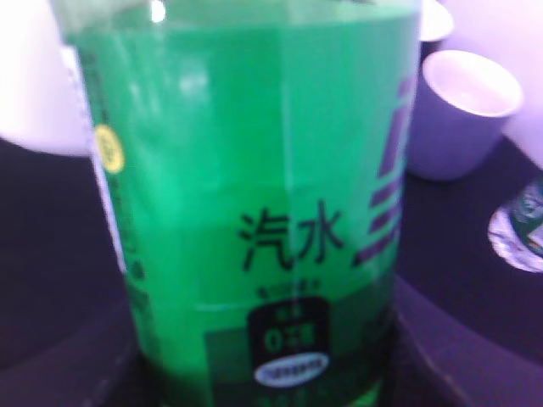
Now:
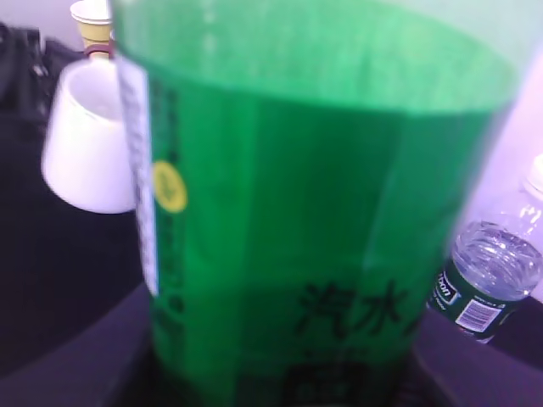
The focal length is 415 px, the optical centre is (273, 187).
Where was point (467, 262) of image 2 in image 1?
out of view
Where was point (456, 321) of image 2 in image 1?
[531, 236]
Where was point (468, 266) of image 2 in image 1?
out of view
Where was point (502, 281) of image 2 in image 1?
out of view
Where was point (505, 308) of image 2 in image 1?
out of view
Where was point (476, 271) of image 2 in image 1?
out of view
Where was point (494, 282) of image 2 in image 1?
out of view
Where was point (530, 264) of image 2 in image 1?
out of view
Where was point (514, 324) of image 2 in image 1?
out of view
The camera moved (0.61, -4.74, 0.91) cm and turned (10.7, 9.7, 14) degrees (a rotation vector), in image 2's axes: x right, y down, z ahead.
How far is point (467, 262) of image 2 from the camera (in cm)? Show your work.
In image 1: out of view, so can't triangulate
Estimated depth ≈ 29.9 cm
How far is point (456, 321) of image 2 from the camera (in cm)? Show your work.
In image 1: (531, 236)
Lens distortion: small
Corrected for the turn = (531, 236) rotated by (-10.7, -9.7, -14) degrees = (460, 256)
Disparity in y = 256 - 321 = -65 px
Pixels from centre = 256 - 187 = 69 px
Depth = (focal length · move down - pixels from centre · move ahead) / disparity = (415 · (-4.74) - 69 · 0.91) / (-65) = (-1967.1 - 62.79) / (-65) = -2029.89 / (-65) = 31.2 cm
